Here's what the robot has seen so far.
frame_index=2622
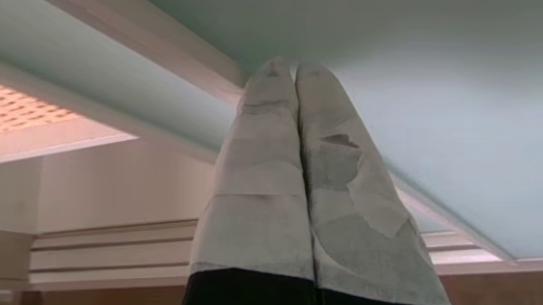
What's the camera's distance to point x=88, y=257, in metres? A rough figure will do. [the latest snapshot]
It's 1.04 m away.
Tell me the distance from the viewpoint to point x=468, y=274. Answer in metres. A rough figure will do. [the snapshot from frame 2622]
0.86 m, roughly.
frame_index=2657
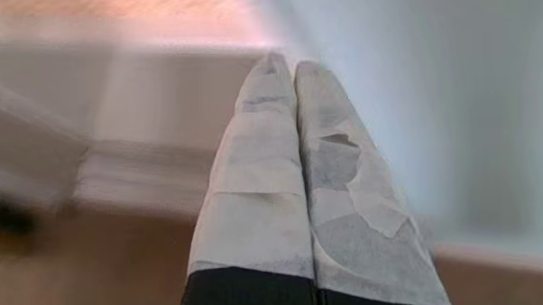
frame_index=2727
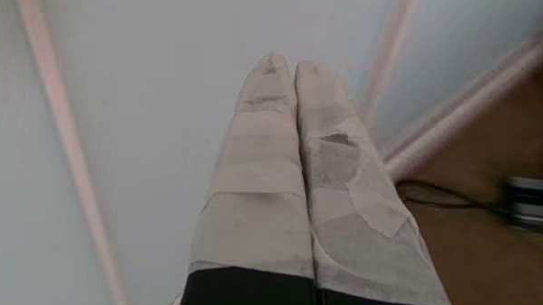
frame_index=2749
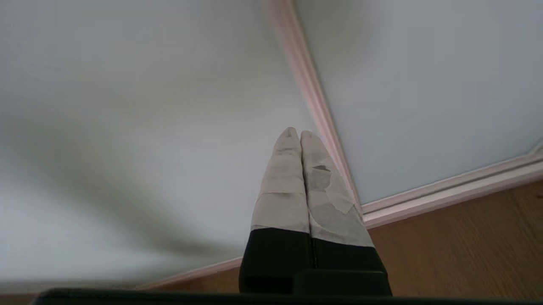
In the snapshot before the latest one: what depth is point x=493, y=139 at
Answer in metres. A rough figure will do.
Approximately 1.42 m.
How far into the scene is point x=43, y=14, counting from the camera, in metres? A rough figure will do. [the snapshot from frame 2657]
About 0.56 m.
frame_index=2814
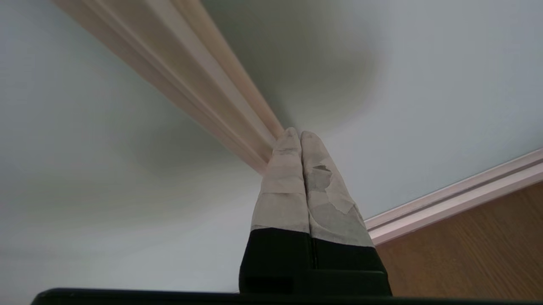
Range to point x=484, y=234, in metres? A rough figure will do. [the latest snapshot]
Estimated at 0.66 m.
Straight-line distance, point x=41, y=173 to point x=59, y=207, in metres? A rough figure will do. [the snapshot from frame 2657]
That's roughly 0.12 m.
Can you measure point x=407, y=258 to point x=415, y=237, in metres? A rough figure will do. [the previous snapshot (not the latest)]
Best guess: 0.07 m.
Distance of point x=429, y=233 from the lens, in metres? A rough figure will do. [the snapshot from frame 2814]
I'd estimate 0.68 m.
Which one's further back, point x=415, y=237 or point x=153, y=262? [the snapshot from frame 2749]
That's point x=415, y=237.
